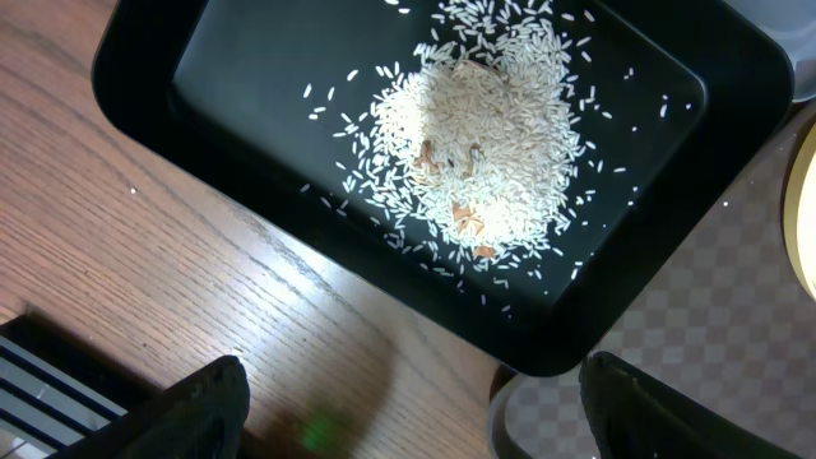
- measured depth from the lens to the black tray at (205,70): 217 millimetres.
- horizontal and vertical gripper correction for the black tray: Left: 108 millimetres, up: 52 millimetres.
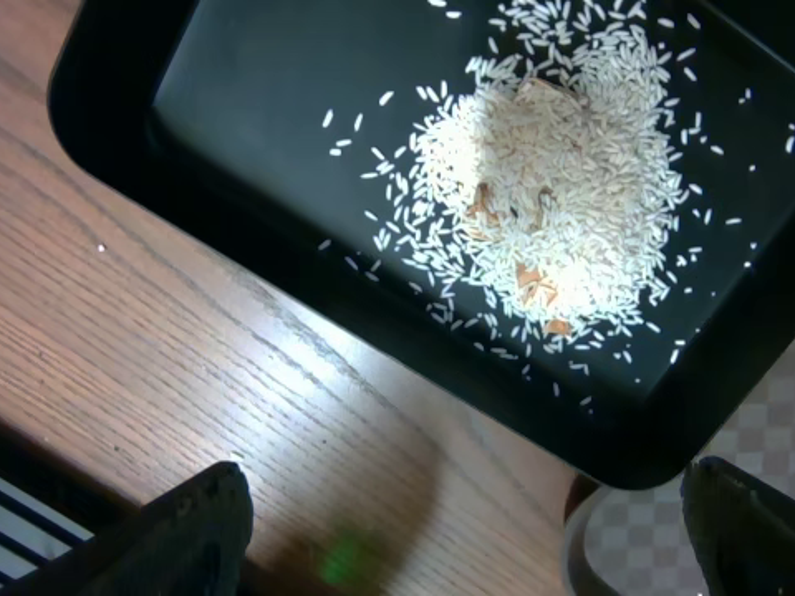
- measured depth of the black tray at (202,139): 222 millimetres.
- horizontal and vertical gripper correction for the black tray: Left: 107 millimetres, up: 34 millimetres.
